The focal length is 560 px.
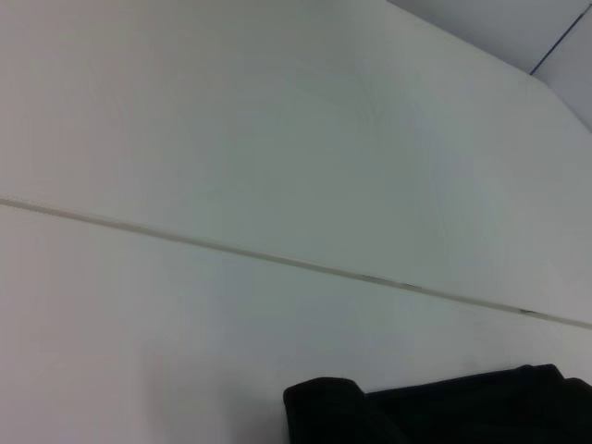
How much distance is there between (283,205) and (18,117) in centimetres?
15.2

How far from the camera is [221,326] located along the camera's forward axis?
0.846 feet

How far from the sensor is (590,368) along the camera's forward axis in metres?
0.398

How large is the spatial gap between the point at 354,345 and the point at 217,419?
94 mm

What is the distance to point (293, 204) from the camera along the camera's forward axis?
1.160 feet

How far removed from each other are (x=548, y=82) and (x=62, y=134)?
3.093ft

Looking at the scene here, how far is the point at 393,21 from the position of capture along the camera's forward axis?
0.777 meters

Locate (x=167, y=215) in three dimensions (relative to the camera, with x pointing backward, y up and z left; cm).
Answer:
(-29.0, 0.5, 6.3)

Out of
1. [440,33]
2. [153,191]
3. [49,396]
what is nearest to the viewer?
[49,396]

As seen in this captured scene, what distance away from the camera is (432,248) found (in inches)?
15.87

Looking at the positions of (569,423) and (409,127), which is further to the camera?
(409,127)

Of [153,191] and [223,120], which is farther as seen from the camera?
[223,120]

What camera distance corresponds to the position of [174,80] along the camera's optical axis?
38.3 centimetres

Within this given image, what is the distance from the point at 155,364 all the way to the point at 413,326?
162 mm

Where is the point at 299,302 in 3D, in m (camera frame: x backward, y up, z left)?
(-0.295, -0.041, -0.005)

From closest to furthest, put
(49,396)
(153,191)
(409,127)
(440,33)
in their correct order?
(49,396) < (153,191) < (409,127) < (440,33)

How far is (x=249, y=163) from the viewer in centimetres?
36.0

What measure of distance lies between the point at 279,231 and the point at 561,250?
319 millimetres

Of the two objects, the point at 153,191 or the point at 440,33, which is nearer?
the point at 153,191

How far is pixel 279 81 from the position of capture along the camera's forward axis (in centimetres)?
46.4

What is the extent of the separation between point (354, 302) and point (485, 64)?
69.0cm

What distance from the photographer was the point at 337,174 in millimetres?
408

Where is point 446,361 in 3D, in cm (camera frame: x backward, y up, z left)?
(-32.3, -7.7, -8.9)
